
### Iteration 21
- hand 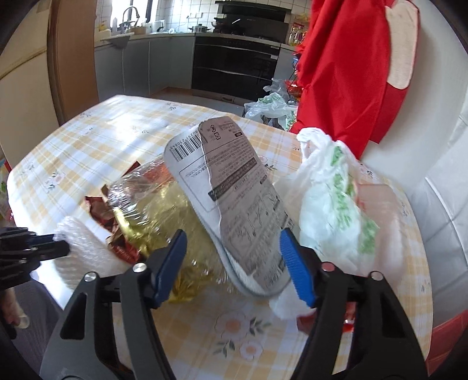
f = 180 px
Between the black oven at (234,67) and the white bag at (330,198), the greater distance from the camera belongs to the black oven.
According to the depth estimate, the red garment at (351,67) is 28.9 centimetres from the camera.
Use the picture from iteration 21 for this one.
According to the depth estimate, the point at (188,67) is 164.2 centimetres from the camera.

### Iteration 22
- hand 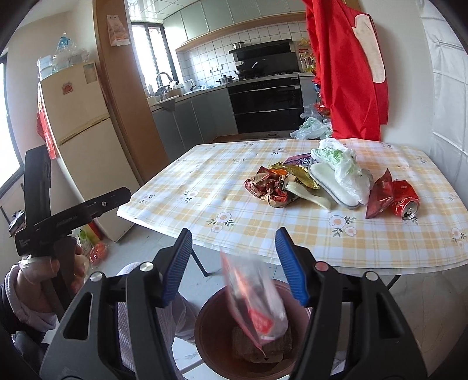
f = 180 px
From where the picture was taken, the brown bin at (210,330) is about 32.0 centimetres away.
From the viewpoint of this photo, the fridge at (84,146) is 87.3 centimetres away.
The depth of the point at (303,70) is 171.0 centimetres.

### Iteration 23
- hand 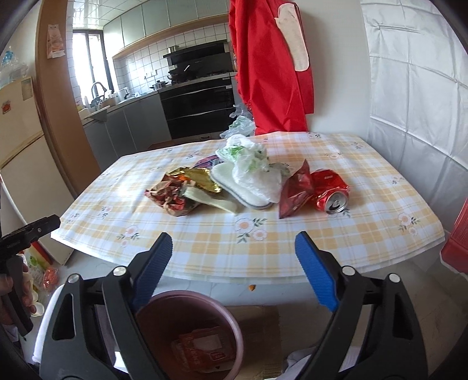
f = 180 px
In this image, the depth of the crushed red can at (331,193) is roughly 30.3 centimetres.
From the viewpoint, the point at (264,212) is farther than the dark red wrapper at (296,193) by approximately 5.2 centimetres.
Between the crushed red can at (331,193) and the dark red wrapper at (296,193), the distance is 7.1 centimetres.
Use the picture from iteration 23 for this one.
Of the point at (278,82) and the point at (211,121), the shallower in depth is the point at (278,82).
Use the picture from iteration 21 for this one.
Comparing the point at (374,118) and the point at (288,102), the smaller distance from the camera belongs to the point at (374,118).
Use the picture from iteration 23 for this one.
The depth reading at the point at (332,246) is 26.5 centimetres.
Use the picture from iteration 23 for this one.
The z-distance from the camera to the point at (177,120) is 208.0 centimetres.
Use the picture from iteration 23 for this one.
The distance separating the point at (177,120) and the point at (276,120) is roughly 175.4 centimetres.
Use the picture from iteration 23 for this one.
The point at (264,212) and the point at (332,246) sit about 15.1 centimetres from each other.
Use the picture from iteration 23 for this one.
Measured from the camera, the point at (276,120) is 67.6 centimetres away.
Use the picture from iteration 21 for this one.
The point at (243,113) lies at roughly 118.8 centimetres from the camera.
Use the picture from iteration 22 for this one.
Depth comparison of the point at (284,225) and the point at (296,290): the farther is the point at (284,225).
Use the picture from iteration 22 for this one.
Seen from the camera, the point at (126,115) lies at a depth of 110.3 centimetres.
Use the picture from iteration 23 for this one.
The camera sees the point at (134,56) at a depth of 195.7 centimetres.
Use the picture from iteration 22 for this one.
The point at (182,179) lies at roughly 66.5 centimetres from the camera.
